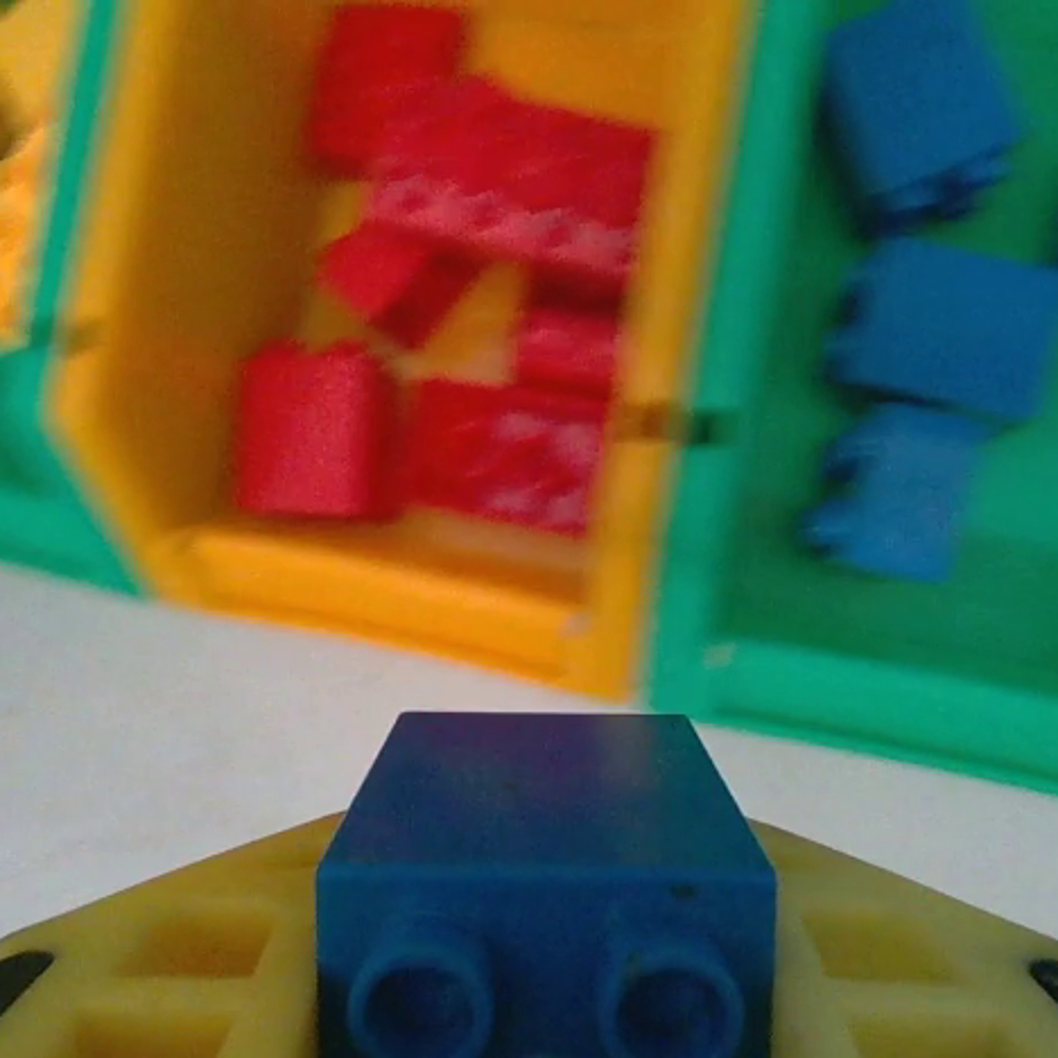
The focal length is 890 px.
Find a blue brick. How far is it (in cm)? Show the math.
Location: (900, 469)
Edges: (871, 573), (913, 408)
Size in pixels = √((913 − 871)² + (573 − 408)²) = 170 px
True size ≈ 3.2 cm
Distance from the camera = focal length × true size / size in pixels = 890 × 3.2 / 170 = 16.8 cm
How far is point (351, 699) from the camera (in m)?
0.244
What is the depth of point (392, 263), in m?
0.206
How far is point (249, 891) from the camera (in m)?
0.073
